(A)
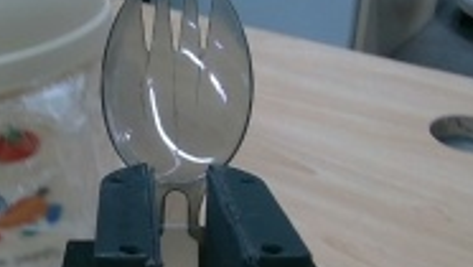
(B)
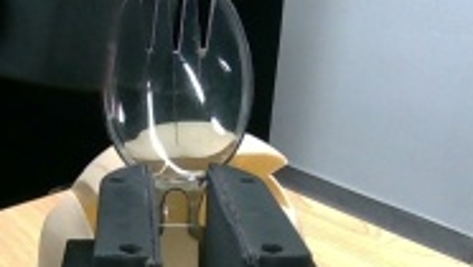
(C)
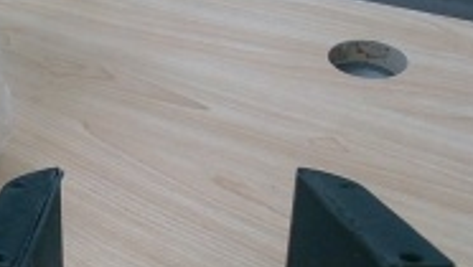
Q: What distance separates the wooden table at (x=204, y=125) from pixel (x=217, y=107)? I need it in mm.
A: ~19 mm
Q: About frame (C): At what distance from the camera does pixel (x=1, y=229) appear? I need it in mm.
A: ~76 mm
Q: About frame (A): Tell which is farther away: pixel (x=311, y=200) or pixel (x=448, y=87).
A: pixel (x=448, y=87)
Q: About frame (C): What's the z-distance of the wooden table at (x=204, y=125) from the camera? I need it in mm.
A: ~327 mm
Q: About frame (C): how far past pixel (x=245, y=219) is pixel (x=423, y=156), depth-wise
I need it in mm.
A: ~44 mm
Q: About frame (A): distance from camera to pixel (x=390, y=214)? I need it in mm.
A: ~346 mm
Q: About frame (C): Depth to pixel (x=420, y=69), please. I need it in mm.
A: ~381 mm
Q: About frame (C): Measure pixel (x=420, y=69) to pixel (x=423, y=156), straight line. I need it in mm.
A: ~89 mm
